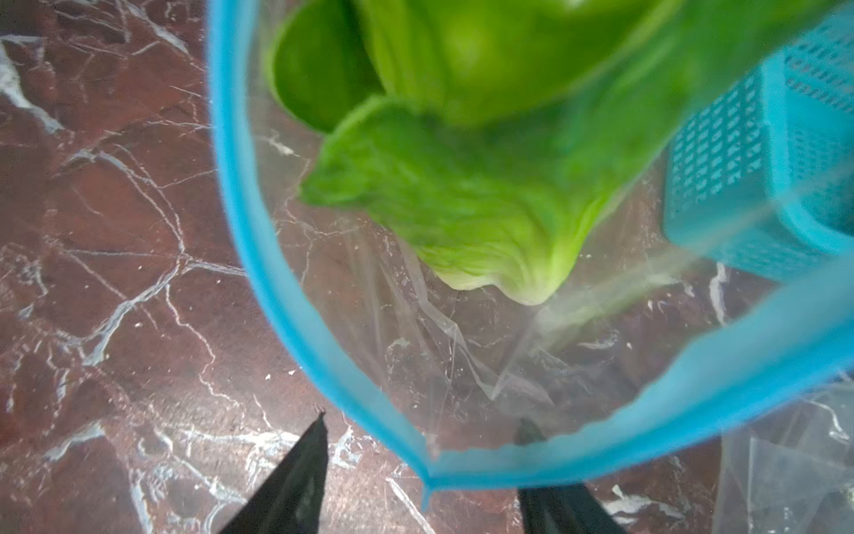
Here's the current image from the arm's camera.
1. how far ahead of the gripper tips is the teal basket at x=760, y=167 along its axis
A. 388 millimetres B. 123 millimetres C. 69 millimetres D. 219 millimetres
B.
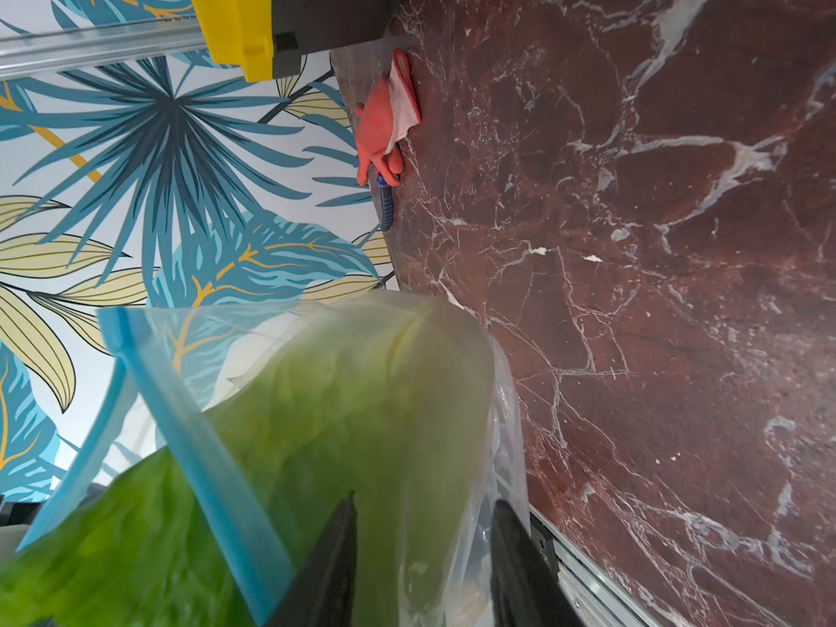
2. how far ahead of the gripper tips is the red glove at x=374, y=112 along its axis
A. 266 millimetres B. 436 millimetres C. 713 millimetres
B.
